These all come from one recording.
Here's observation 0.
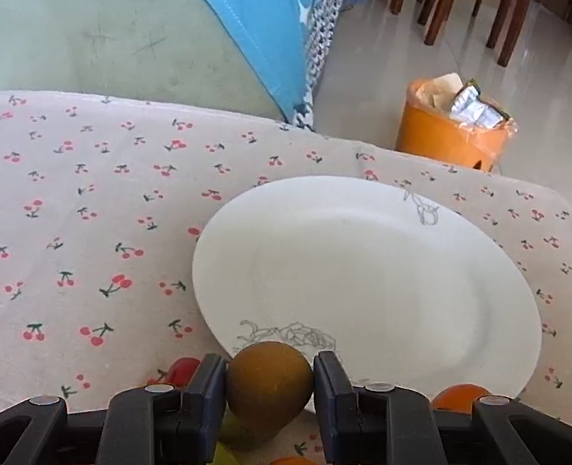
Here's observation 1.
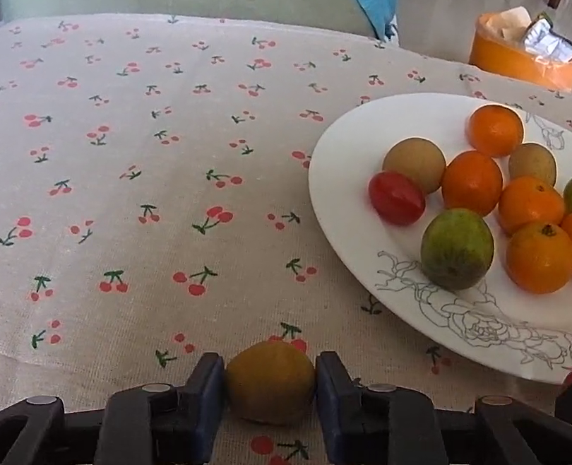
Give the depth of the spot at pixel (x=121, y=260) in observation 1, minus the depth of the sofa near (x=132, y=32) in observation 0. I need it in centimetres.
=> -19.5 cm
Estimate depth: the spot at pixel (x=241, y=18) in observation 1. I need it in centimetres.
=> about 36.9 cm
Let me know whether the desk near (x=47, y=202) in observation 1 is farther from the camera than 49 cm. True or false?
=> false
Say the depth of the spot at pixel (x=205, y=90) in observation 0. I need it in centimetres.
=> about 42.0 cm
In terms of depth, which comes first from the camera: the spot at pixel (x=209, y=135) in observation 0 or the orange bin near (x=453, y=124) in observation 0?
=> the spot at pixel (x=209, y=135) in observation 0
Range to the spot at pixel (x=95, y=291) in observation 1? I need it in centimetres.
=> about 18.7 cm
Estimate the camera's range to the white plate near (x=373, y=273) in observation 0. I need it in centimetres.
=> about 31.3 cm
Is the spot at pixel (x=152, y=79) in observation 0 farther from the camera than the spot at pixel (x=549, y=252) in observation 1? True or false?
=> true
